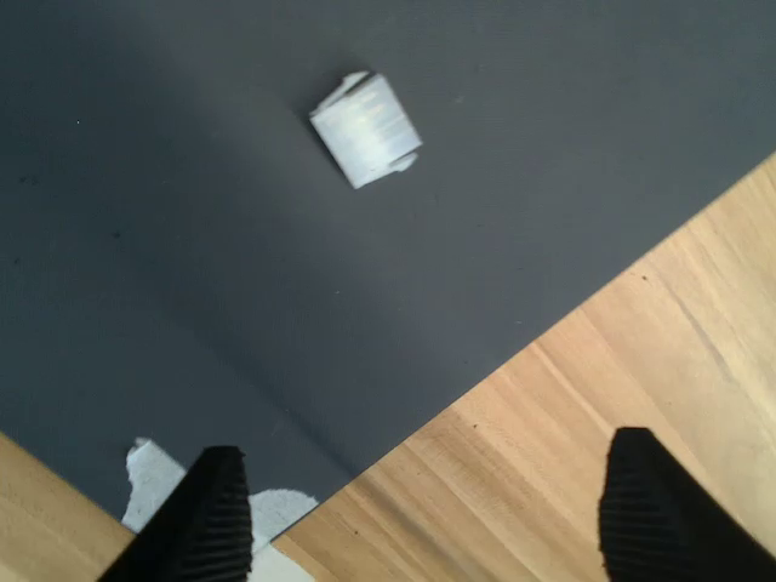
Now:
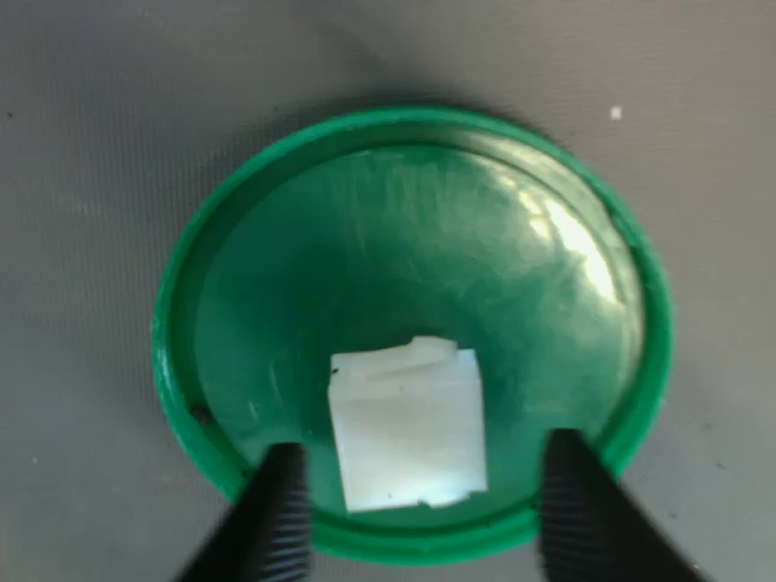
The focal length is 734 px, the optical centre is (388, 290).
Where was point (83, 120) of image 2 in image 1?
out of view
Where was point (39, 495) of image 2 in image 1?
out of view
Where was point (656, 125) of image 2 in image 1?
out of view
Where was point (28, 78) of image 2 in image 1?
out of view
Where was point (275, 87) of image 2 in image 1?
out of view
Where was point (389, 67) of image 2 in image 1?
out of view
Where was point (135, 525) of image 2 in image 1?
out of view
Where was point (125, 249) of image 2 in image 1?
out of view
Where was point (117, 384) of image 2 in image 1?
out of view
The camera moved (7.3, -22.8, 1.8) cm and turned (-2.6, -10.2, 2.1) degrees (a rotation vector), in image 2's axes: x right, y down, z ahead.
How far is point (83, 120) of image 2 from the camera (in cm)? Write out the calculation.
Same point in image 1: out of view, so can't triangulate
Estimated depth ~ 11.6 cm
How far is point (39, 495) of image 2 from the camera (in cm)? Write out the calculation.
Same point in image 1: out of view, so can't triangulate
Estimated depth ~ 14.7 cm
